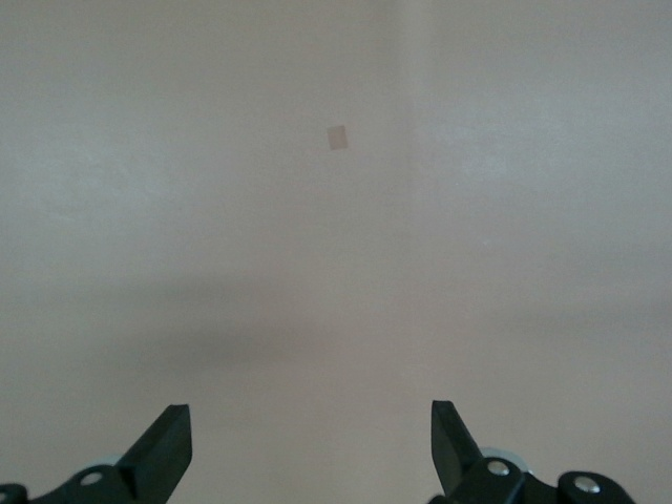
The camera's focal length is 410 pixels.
Prompt: Depth of the spot at 224,318 from the viewer?
Response: 0.570 m

Prompt: Depth of the spot at 26,352 from the viewer?
Response: 0.579 m

Prompt: Depth of the spot at 133,314 from the viewer?
Response: 0.570 m

Prompt: Depth of the spot at 613,341 from the viewer?
Response: 0.566 m

Prompt: Depth of the spot at 48,478 from the viewer?
Response: 0.605 m

Prompt: Depth of the spot at 333,280 from the viewer?
Response: 0.562 m

Prompt: How far are the spot at 333,280 and the spot at 613,341 from each other?
Response: 0.403 m

